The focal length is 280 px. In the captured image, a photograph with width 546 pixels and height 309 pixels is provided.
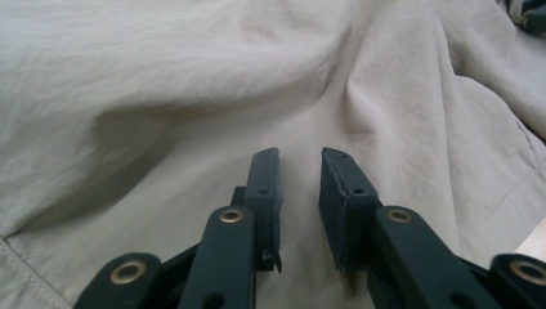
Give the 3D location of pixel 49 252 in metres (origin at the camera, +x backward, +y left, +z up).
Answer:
(-0.084, 0.068, -0.030)

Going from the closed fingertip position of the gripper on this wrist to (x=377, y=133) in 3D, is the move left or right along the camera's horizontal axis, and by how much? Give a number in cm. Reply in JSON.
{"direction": "right", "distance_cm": 3.7}

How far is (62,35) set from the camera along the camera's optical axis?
10.8cm

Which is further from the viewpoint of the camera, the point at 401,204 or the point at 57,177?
the point at 401,204

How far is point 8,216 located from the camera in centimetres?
8.4

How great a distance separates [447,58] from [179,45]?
162 millimetres

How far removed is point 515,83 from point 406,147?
4.81 inches

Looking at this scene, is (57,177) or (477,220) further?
(477,220)

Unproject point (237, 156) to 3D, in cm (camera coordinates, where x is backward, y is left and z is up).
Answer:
(-10.5, 1.3, -0.1)

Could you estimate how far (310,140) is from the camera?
0.124m

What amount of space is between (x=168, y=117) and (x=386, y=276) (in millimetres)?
85

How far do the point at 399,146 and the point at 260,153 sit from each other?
2.80 inches

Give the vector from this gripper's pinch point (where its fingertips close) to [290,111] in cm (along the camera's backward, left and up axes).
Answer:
(-1.6, 0.2, 2.8)

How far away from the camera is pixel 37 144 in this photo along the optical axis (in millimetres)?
87

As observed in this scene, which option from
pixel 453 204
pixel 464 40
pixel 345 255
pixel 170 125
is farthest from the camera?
pixel 464 40

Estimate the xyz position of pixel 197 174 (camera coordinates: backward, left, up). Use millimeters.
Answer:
(-98, 27, -7)

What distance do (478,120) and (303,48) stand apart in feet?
0.380

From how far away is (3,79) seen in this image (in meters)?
0.090

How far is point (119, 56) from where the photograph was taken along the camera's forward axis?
105 mm

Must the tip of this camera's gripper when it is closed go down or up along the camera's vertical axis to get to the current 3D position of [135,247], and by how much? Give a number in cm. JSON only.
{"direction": "down", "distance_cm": 2.2}

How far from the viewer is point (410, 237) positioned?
2.47 inches

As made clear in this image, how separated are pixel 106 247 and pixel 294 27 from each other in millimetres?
138

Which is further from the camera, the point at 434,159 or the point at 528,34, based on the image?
the point at 528,34

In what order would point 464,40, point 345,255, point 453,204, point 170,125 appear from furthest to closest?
point 464,40 → point 453,204 → point 170,125 → point 345,255

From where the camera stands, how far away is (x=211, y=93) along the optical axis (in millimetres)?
106

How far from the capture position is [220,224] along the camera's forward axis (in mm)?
67

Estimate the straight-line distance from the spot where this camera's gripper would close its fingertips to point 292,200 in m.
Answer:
0.015
